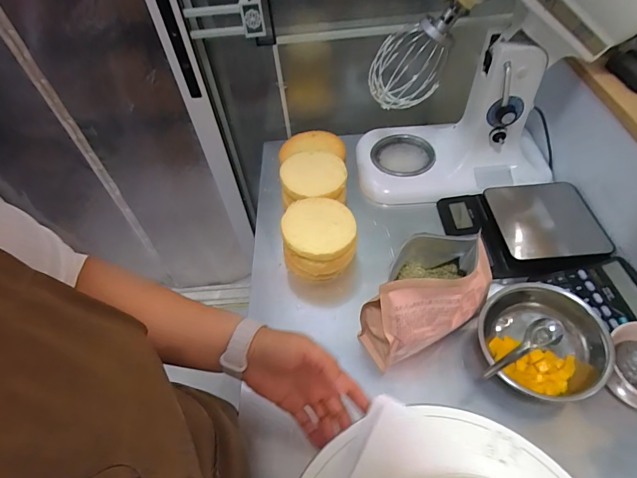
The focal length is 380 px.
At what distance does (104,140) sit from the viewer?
3.753ft

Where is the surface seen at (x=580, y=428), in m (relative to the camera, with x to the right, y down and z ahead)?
(0.374, 0.271, 0.540)

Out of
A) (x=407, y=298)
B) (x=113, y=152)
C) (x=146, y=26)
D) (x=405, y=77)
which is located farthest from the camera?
(x=113, y=152)

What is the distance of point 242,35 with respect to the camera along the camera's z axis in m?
0.82

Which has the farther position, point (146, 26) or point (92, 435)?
point (146, 26)

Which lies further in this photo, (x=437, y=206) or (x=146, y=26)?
(x=146, y=26)

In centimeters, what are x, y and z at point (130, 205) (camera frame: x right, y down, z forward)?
(-65.0, -11.6, 130.5)

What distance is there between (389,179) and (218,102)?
496 millimetres

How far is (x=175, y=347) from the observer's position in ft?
1.29

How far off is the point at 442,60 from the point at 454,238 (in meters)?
0.32

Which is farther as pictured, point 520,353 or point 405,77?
point 405,77

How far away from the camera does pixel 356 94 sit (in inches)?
47.70

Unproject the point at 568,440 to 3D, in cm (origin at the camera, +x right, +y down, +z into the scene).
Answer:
(36.3, 29.2, 54.7)

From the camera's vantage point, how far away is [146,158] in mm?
1195

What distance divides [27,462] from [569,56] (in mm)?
766

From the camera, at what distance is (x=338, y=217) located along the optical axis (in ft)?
2.10

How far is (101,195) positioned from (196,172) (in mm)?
353

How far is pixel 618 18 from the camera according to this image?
0.54 m

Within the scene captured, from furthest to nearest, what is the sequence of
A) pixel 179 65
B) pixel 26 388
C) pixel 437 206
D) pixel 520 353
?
pixel 179 65 > pixel 437 206 > pixel 520 353 > pixel 26 388

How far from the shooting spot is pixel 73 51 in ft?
3.28

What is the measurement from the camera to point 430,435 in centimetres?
37.0

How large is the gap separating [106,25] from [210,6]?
0.35 metres

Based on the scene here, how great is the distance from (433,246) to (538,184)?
0.35 meters
